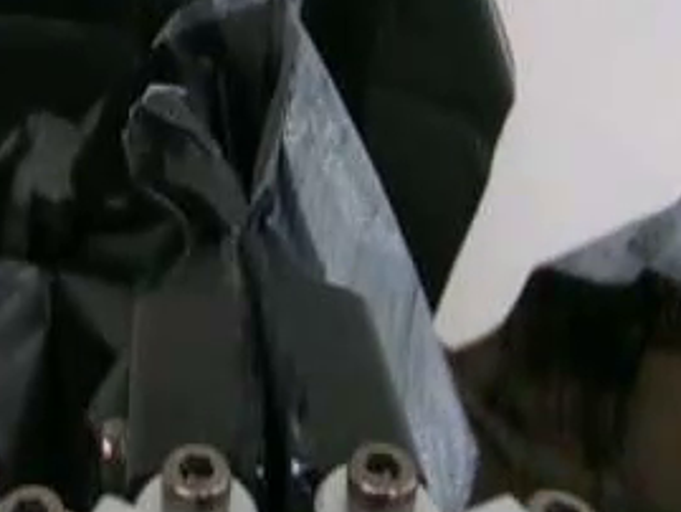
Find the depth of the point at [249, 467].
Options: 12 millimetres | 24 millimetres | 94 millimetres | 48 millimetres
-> 94 millimetres
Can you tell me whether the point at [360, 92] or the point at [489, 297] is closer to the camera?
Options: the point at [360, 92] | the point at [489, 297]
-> the point at [360, 92]
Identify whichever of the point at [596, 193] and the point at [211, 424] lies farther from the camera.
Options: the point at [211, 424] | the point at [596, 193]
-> the point at [596, 193]
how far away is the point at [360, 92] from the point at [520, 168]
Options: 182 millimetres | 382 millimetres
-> 182 millimetres
